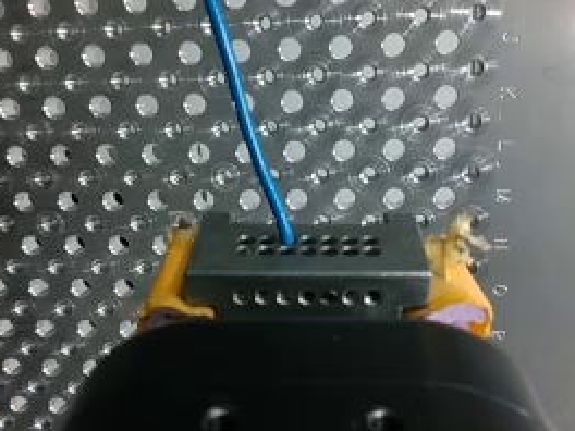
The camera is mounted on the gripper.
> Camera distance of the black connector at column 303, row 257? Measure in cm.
about 12.0 centimetres
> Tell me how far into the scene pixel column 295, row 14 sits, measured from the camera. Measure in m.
about 0.252 metres
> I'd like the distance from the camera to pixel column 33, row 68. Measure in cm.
about 27.3 centimetres
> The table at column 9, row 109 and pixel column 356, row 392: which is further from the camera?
the table at column 9, row 109
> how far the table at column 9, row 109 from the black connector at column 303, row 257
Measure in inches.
about 8.2 inches
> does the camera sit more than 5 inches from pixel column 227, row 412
no
